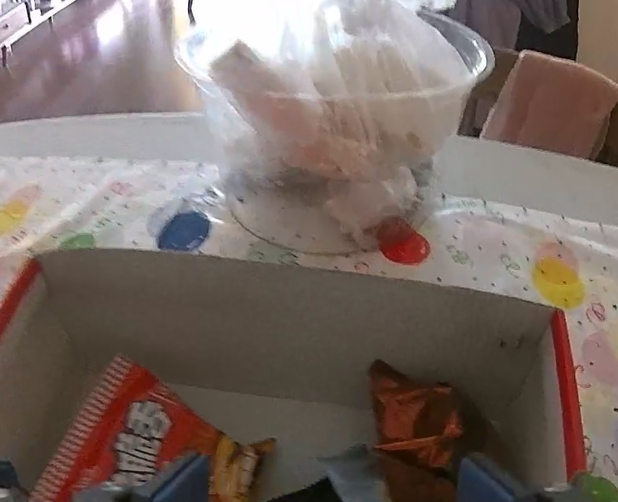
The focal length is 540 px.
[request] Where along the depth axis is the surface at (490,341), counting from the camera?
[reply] approx. 26.3 cm
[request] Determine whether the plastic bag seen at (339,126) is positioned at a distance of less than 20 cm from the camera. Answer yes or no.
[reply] no
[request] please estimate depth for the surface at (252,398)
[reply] approx. 32.6 cm
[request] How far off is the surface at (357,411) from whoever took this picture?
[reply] approx. 31.8 cm
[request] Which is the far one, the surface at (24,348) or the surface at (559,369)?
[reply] the surface at (24,348)
